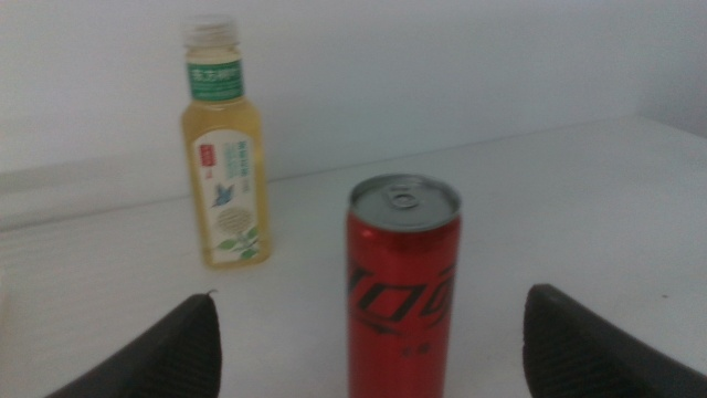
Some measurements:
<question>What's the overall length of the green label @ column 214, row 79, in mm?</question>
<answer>Estimated 38 millimeters.</answer>
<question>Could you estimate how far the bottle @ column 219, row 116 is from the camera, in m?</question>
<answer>0.385 meters from the camera.</answer>
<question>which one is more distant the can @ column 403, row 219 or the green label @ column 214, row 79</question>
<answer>The green label, it's more distant.</answer>
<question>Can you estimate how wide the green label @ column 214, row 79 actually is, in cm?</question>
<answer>2.6 centimeters wide.</answer>
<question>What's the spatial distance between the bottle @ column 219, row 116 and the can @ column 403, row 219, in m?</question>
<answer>Close to 0.208 meters.</answer>
